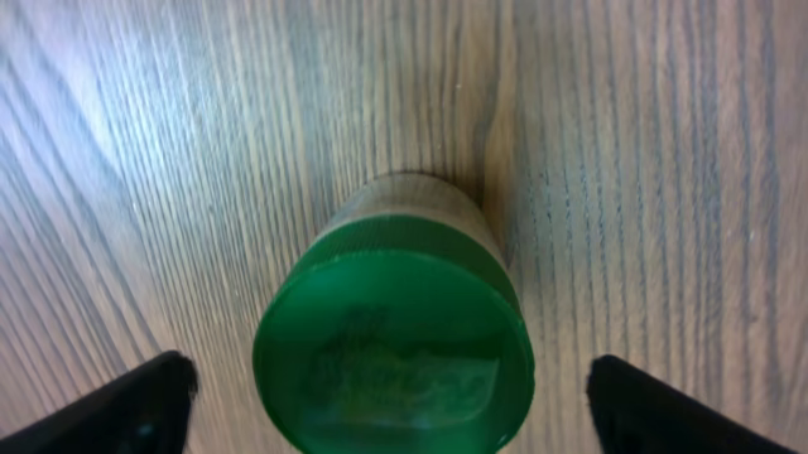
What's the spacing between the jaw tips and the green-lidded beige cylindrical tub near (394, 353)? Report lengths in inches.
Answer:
0.3 in
